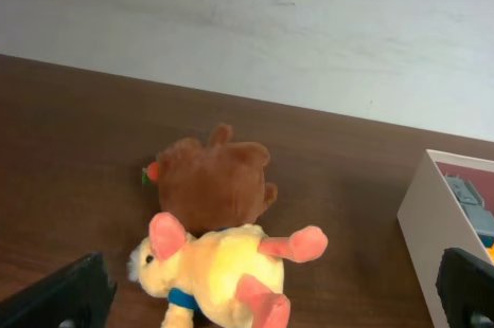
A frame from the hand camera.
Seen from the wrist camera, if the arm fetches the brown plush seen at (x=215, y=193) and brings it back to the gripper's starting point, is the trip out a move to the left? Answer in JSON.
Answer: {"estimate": "yes"}
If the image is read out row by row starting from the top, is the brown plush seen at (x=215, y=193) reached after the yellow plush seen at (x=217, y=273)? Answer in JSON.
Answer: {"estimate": "no"}
